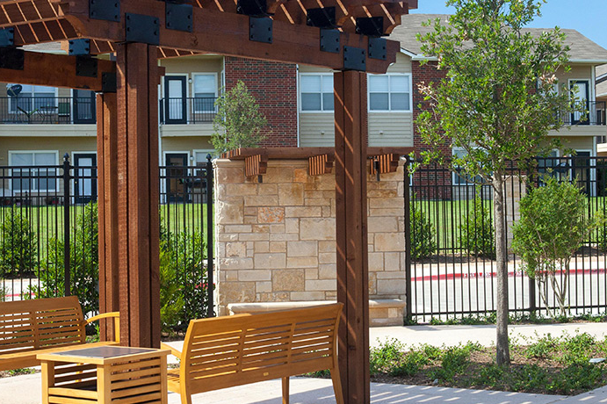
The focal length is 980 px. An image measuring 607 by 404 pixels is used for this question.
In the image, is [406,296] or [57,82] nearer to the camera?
[57,82]

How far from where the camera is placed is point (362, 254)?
27.0 feet

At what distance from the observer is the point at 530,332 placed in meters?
13.0

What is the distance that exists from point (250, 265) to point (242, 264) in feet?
0.36

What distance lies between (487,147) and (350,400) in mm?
3140

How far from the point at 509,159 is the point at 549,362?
2.21m

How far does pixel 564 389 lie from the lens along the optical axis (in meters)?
8.78

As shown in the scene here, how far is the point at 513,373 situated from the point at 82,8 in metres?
5.51

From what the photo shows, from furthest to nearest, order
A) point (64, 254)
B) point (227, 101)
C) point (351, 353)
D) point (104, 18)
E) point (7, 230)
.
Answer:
1. point (227, 101)
2. point (7, 230)
3. point (64, 254)
4. point (351, 353)
5. point (104, 18)

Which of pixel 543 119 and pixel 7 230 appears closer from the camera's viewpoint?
pixel 543 119

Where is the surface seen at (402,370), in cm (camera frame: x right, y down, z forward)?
(98, 167, 975)

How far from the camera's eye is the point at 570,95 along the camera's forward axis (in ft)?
33.5

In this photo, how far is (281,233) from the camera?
1320 cm

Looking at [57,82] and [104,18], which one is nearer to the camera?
[104,18]

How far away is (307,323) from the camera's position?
305 inches

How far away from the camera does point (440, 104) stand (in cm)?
1005

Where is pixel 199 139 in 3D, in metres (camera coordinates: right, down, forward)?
(-4.05, -2.45, 38.09)

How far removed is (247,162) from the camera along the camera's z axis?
12.9m

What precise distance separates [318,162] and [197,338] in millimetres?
6270

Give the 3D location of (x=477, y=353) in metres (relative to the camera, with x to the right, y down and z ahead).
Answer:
(1.94, 1.69, 11.01)

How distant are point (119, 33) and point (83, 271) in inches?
288

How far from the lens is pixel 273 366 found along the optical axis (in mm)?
7514

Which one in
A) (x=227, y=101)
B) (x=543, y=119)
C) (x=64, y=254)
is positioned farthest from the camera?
(x=227, y=101)
